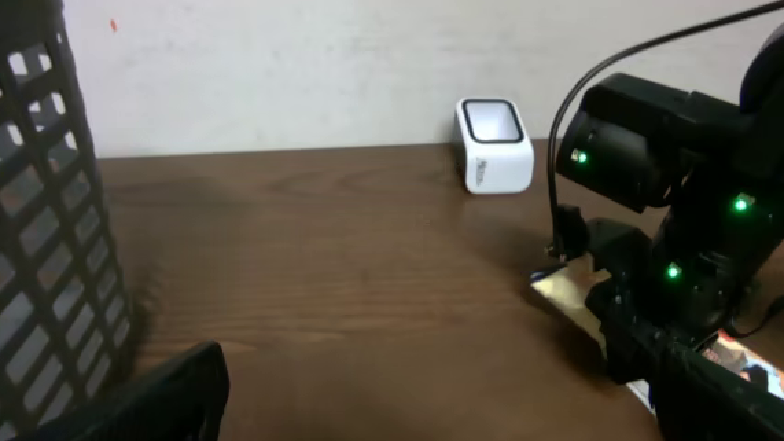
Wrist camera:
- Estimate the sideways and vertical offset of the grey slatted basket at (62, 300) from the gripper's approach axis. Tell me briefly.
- Go 8 inches to the left and 3 inches down.
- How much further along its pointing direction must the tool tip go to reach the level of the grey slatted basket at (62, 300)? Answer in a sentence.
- Only counting the approach direction, the grey slatted basket is forward of the fingertip plane by 5 inches.
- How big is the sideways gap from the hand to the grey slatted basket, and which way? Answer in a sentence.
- Seen from the wrist camera, the grey slatted basket is offset from the fingertips by 8 inches to the left.
